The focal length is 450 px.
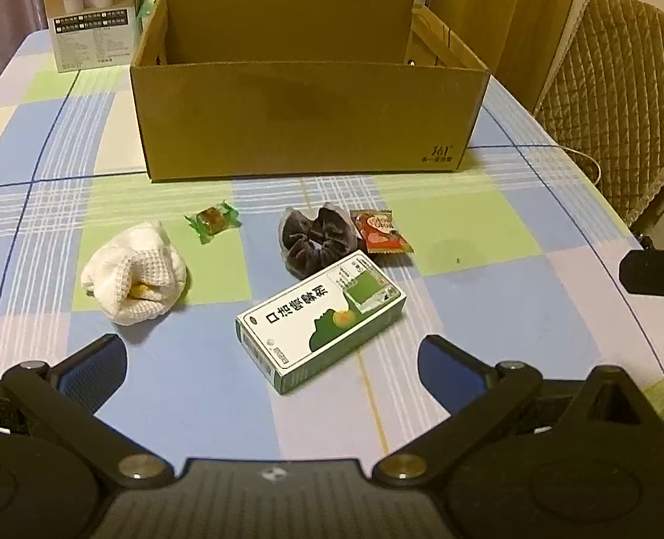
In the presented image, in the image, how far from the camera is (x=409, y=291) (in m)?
0.38

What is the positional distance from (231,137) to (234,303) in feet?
0.52

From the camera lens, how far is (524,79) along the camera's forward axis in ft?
3.49

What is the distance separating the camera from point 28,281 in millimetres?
322

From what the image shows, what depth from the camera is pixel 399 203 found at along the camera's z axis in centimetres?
44.7

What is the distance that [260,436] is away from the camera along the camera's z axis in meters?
0.28

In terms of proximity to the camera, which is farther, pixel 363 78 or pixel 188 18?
pixel 188 18

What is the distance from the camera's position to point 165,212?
39.7cm

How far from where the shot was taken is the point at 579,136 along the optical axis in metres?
0.93

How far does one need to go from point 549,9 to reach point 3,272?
1231 mm

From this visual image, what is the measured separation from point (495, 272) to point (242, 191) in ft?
0.84

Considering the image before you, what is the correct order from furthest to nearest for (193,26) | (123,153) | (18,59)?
(18,59)
(193,26)
(123,153)

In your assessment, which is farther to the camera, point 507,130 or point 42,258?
point 507,130

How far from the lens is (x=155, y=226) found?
1.131ft

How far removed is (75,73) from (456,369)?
0.66 metres

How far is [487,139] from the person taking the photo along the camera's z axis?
21.48 inches

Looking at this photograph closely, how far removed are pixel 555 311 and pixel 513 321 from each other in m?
0.05

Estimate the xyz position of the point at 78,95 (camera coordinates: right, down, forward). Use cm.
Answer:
(-33.7, -23.2, 49.9)

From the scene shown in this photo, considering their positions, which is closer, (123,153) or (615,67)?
(123,153)

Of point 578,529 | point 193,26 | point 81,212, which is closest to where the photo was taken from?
point 578,529

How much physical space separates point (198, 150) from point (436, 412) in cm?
31.1

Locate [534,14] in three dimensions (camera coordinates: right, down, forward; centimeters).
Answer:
(53.1, -61.5, 90.4)

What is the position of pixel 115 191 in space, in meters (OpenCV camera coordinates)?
(-0.216, -0.076, 0.405)
